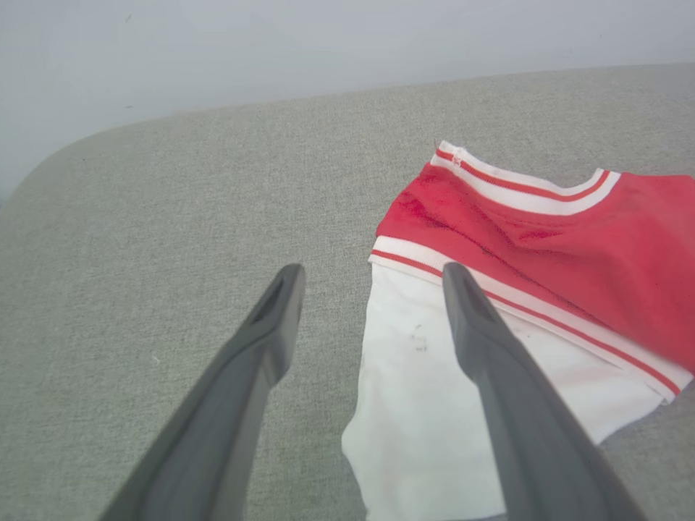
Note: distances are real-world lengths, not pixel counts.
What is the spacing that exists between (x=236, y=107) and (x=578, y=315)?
341mm

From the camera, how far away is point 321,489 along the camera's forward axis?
0.505ft

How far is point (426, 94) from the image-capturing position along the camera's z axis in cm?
32.9

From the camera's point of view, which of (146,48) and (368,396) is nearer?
(368,396)

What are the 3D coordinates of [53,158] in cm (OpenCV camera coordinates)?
(-28.0, -9.8, 35.5)

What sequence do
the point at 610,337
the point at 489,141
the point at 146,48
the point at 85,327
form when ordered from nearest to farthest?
the point at 610,337 < the point at 85,327 < the point at 489,141 < the point at 146,48

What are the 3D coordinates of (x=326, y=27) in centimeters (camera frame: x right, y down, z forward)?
(-2.7, -29.2, 43.5)

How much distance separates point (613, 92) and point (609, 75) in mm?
42

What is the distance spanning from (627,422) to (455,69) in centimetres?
47.7

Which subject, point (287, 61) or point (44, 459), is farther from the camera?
point (287, 61)

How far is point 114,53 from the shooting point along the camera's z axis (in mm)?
456

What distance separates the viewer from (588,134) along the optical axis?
25.8 cm

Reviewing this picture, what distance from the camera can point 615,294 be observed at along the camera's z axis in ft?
0.517

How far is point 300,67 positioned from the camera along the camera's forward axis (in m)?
0.475

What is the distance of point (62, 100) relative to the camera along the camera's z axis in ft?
1.657

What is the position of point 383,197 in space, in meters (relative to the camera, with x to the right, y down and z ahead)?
(0.025, -0.043, 0.243)

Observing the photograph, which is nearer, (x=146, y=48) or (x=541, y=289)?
(x=541, y=289)

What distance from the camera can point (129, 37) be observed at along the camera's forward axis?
1.451 feet

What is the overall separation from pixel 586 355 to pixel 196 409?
6.92 inches

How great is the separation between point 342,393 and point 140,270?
15.3 cm

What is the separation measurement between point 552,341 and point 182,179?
28.2 cm

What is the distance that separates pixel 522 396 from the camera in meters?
0.063

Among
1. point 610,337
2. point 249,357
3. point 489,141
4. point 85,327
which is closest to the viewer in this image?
point 249,357
